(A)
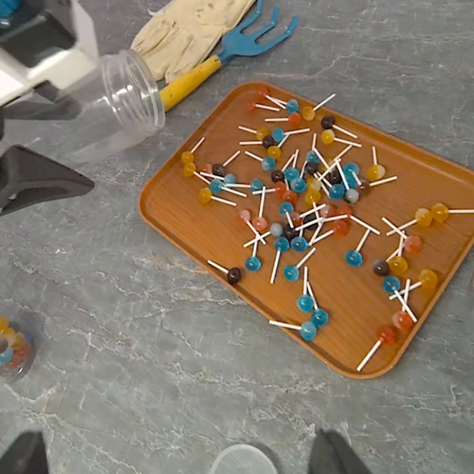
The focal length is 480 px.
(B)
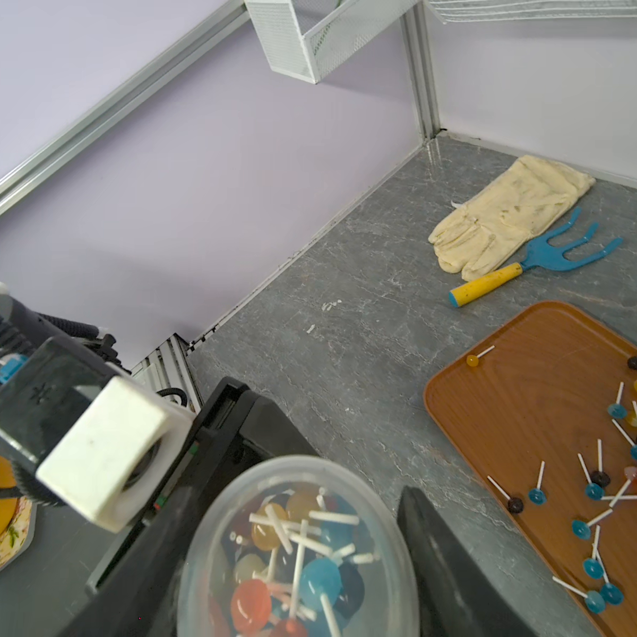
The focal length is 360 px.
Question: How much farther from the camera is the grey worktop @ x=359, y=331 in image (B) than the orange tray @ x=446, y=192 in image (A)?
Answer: 12.7 centimetres.

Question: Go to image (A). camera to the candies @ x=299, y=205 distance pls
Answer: Approximately 49.3 centimetres.

